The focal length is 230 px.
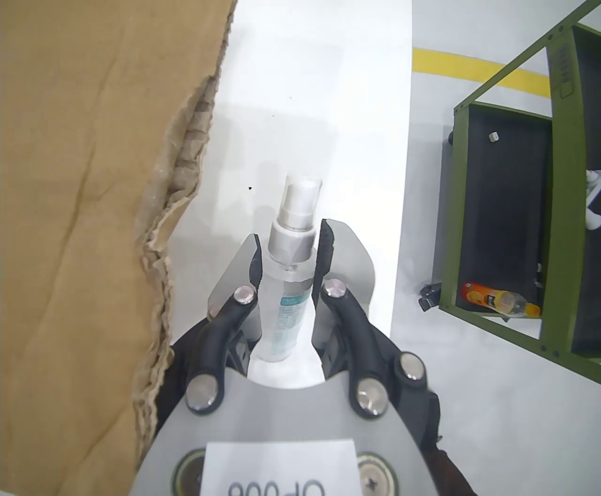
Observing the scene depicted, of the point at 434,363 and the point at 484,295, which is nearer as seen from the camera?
the point at 484,295

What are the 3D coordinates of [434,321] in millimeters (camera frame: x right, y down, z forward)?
(531, 302, 815)

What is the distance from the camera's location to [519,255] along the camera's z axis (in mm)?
680

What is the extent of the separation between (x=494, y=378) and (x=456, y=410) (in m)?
0.197

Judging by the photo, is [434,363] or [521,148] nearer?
[521,148]

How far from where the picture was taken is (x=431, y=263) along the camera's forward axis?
813 millimetres

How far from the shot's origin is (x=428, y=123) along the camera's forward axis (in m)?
0.806

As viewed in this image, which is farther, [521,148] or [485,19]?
[485,19]

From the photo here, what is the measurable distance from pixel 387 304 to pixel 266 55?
260mm

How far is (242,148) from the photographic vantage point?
0.684ft

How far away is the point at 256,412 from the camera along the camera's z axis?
0.057 metres

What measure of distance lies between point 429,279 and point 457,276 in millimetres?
141

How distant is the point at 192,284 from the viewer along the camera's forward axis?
8.25 inches

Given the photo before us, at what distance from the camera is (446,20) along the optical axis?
81.3 centimetres

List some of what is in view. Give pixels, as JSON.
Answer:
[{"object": "spray bottle", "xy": [286, 286]}]

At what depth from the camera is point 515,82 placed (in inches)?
31.42

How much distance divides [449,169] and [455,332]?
0.611 metres

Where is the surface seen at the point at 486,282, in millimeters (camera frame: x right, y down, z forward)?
(625, 134, 686)
